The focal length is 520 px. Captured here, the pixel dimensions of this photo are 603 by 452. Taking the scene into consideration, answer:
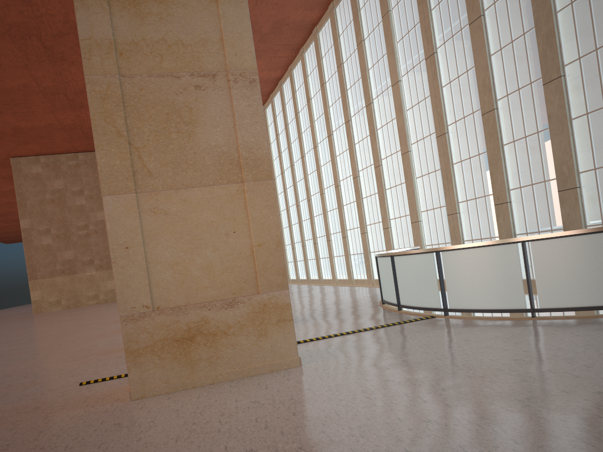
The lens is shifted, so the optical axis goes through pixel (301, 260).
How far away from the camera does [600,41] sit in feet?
48.9

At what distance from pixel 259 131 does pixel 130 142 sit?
7.59ft

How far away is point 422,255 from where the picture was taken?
1373 centimetres

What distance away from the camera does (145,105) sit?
30.0ft

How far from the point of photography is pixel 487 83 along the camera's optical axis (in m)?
19.5

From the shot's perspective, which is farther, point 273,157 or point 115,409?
point 273,157

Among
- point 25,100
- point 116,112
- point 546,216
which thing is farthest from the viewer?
point 25,100

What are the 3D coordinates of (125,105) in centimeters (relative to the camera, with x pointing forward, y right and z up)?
(906, -306, 269)

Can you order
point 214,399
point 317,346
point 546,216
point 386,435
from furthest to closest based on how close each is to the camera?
point 546,216 → point 317,346 → point 214,399 → point 386,435

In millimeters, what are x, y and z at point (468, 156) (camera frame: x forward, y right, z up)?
(21479, 6881, 4260)

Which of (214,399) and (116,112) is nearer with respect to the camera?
(214,399)

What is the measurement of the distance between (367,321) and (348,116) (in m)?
20.6

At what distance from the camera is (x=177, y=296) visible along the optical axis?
30.1ft

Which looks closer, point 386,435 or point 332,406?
point 386,435

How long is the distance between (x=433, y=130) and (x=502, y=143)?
4838 mm

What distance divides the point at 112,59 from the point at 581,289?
9.91 m

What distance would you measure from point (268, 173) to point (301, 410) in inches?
181

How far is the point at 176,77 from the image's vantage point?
9316 millimetres

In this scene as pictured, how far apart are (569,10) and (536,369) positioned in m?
13.3

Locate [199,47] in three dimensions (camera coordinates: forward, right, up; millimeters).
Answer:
(9452, -1842, 3861)

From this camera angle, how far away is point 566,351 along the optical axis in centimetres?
802

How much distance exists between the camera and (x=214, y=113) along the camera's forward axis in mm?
9482

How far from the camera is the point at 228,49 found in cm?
956
